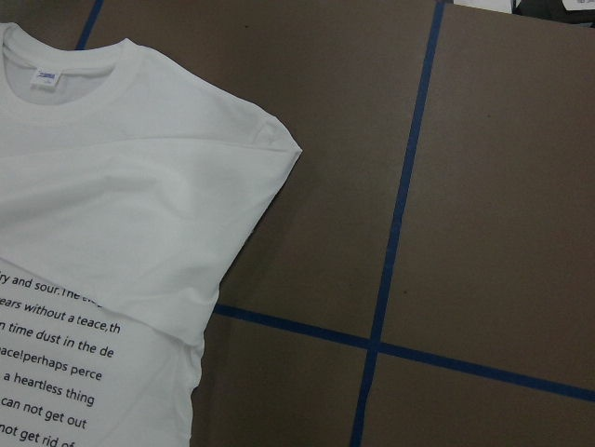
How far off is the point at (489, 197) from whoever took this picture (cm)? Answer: I'd say 44.5 cm.
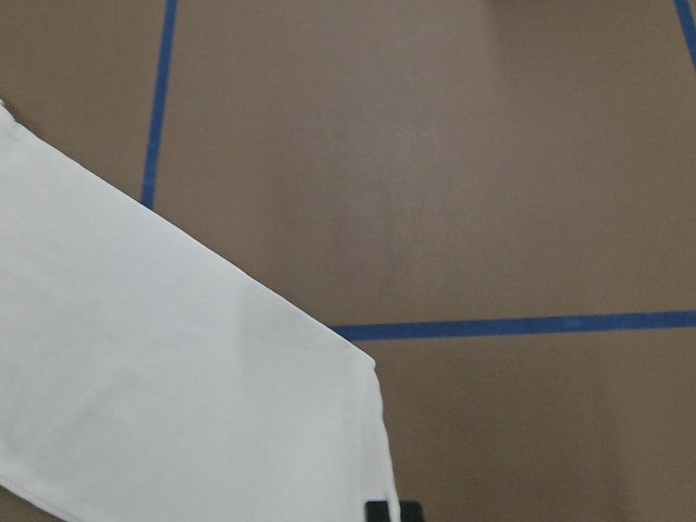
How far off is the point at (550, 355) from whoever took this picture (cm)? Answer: I'd say 30.1 cm.
